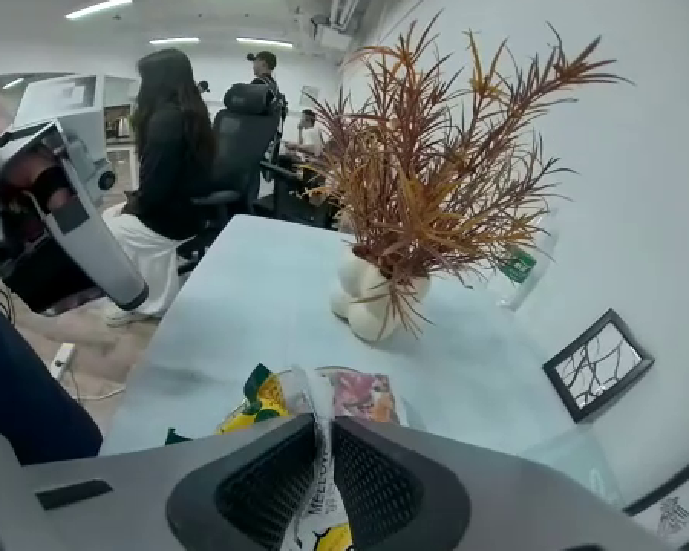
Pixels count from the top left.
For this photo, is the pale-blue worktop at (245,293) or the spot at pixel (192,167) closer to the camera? the pale-blue worktop at (245,293)
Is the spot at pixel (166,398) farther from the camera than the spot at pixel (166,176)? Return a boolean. false
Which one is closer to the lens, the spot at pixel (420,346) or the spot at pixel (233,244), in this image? the spot at pixel (420,346)
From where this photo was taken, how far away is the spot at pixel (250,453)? 5.9 cm
